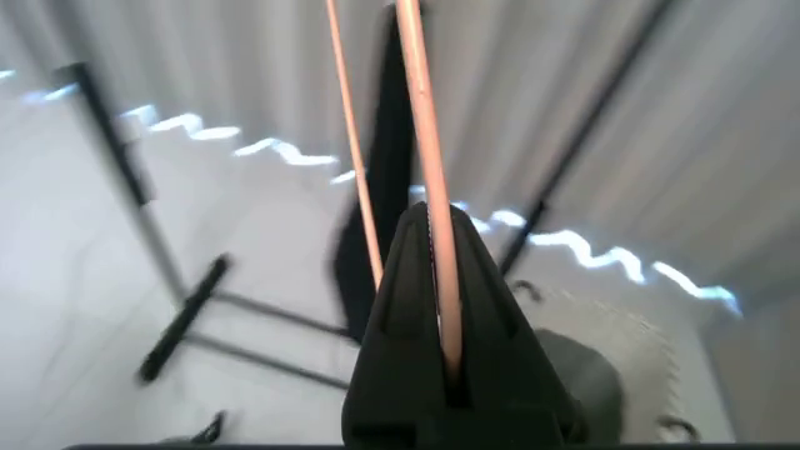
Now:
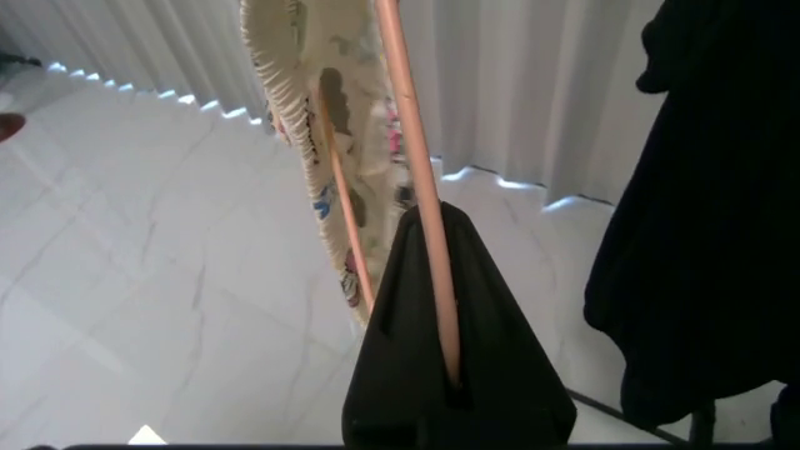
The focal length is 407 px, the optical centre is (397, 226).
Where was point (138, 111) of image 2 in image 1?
out of view
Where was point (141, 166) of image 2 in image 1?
out of view
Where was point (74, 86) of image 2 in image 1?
out of view
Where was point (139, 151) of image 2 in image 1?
out of view
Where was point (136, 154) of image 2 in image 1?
out of view
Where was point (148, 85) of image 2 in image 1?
out of view
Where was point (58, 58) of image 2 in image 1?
out of view
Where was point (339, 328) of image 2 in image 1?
[109, 303]
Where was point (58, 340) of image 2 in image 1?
out of view
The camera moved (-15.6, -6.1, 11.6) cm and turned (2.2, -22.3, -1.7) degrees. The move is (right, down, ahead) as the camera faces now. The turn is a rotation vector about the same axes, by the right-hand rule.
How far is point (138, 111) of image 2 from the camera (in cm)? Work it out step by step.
Match in image 1: out of view, so can't triangulate
Estimated depth ≈ 219.6 cm
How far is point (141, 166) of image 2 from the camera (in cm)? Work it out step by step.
Match in image 1: out of view, so can't triangulate
Estimated depth ≈ 187.0 cm
